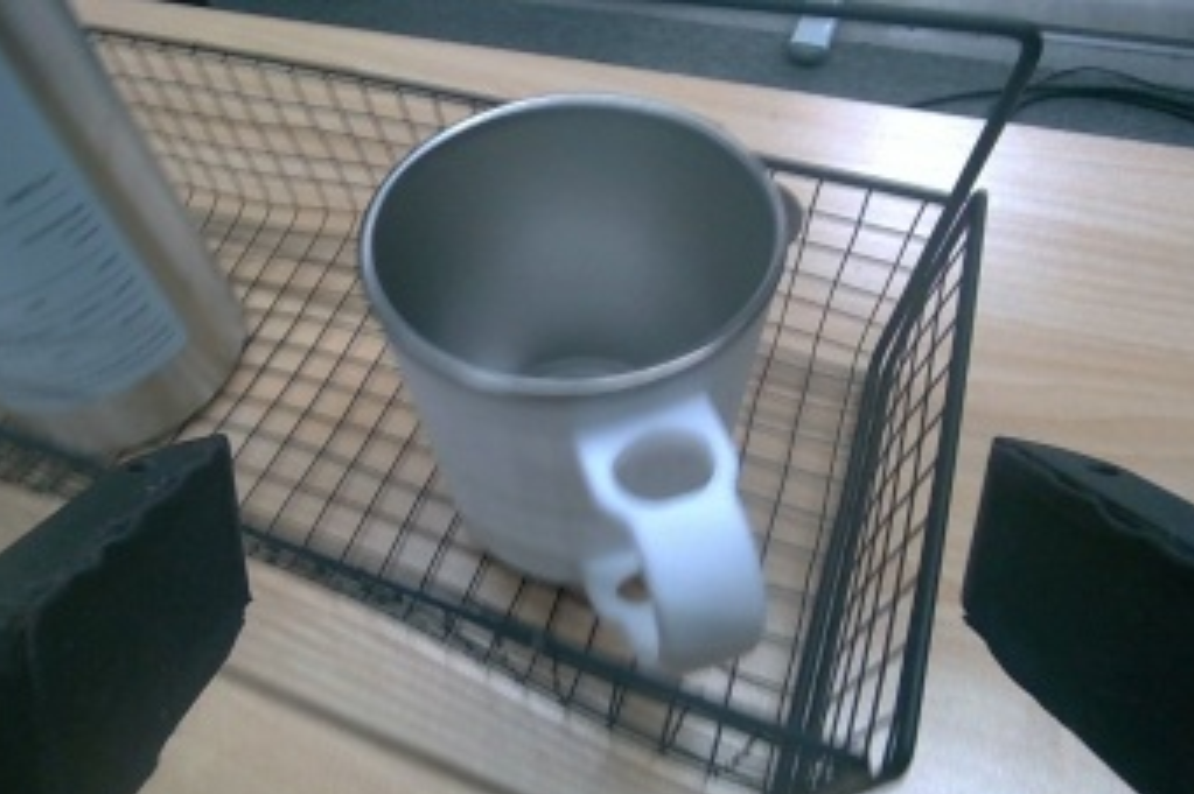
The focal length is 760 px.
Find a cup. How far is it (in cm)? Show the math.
Location: (579, 229)
Opposite edges: (550, 580), (590, 95)
Size in the image = √((590 − 550)² + (580 − 95)²) = 487 px
Physical size ≈ 12.1 cm
Distance from the camera = focal length × physical size / size in the image = 760 × 12.1 / 487 = 18.9 cm
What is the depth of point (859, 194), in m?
0.301
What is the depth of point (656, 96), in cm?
34.7
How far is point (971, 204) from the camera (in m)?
0.183
